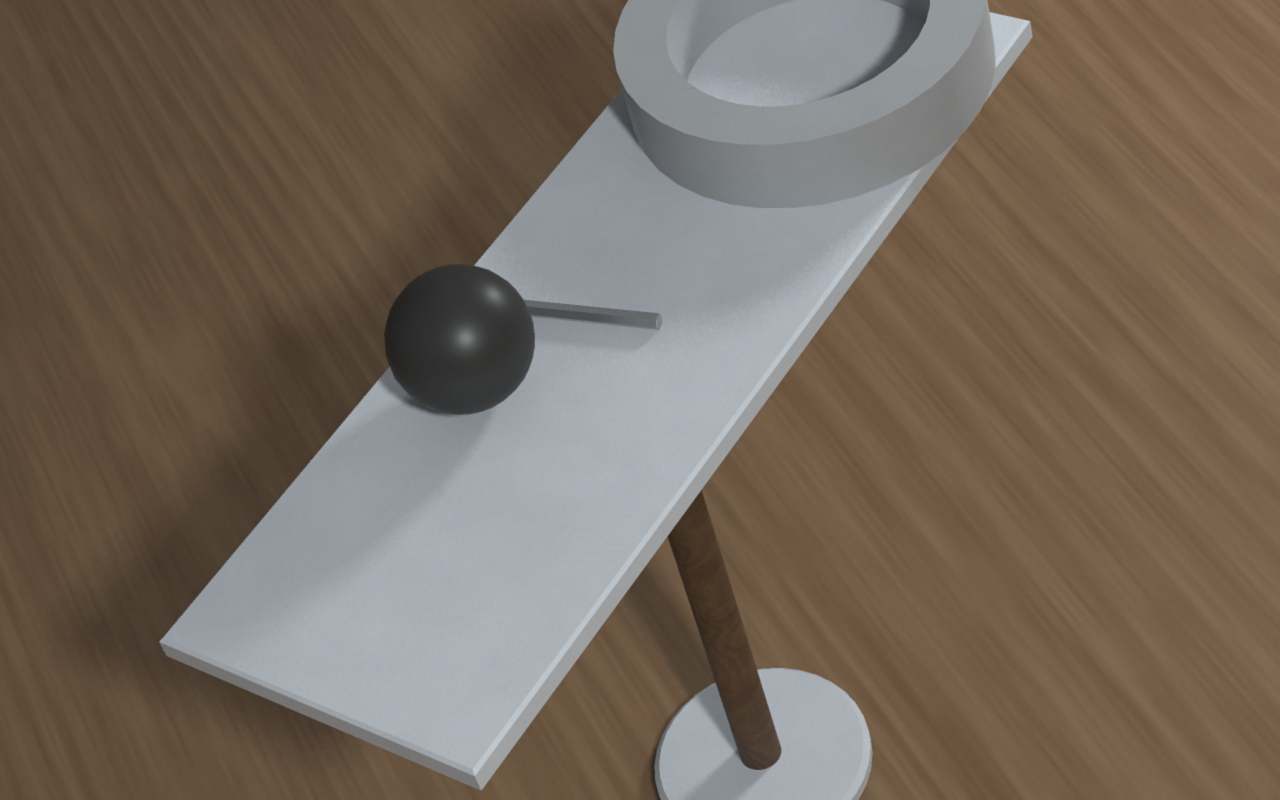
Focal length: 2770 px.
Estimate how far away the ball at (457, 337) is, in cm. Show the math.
Actual size ≈ 3.9 cm
Edges: (406, 286), (512, 392)
Size in pixels = sqrt((512 - 406)^2 + (392 - 286)^2) = 150 px
Depth = focal length * actual size / size in pixels = 2770 * 3.9 / 150 = 72.0 cm
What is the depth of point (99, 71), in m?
1.248
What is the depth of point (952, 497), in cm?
96.9
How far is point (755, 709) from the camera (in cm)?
87.6
